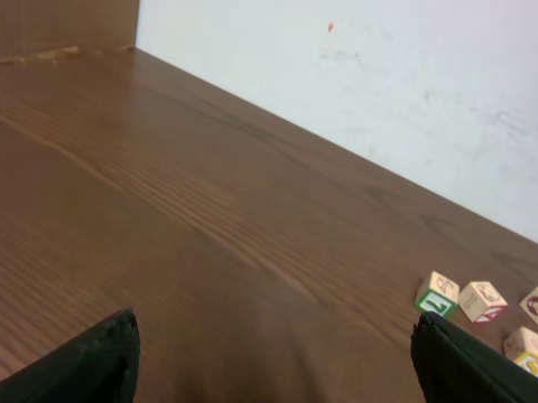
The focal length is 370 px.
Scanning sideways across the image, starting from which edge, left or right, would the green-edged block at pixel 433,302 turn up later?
left
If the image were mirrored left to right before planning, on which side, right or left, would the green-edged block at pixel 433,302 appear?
left
